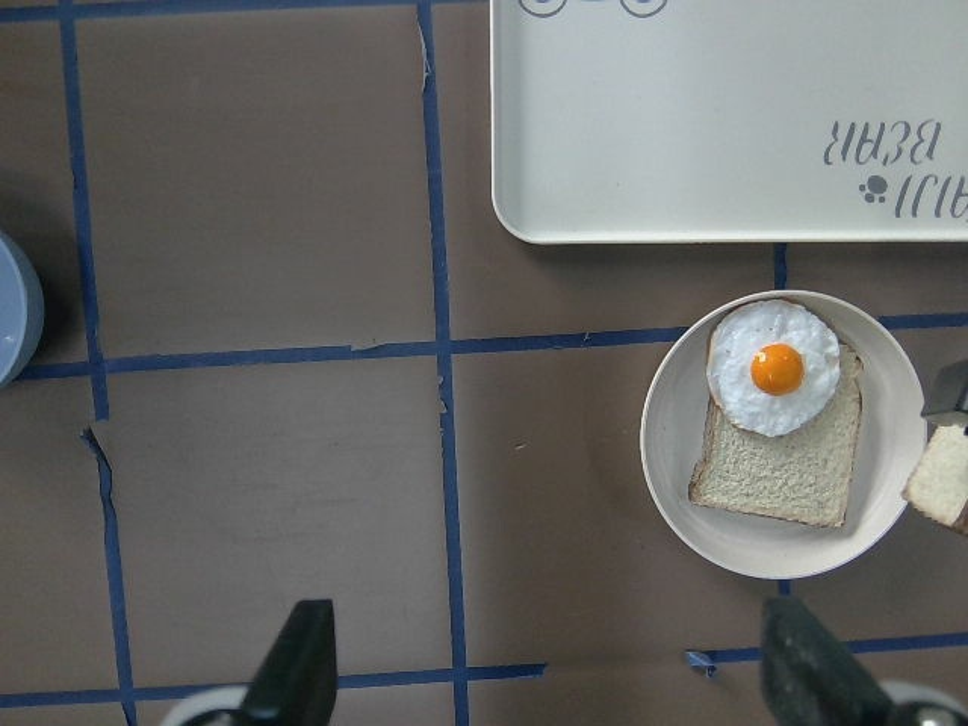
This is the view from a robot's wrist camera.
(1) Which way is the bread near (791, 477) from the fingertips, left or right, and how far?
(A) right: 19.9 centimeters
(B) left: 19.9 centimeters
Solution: A
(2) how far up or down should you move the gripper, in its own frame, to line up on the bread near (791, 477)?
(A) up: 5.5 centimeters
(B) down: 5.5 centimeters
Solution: B
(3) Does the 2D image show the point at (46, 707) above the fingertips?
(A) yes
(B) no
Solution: B
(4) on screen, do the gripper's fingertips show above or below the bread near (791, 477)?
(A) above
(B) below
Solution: B
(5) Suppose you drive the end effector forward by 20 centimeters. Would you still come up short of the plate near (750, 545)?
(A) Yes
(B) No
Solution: A
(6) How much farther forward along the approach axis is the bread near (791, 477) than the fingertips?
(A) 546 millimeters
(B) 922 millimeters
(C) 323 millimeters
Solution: C
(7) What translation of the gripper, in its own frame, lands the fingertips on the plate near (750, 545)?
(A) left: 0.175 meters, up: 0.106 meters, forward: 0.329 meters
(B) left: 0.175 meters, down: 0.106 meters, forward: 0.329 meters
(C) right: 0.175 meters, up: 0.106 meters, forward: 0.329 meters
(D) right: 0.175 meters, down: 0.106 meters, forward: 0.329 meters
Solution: D
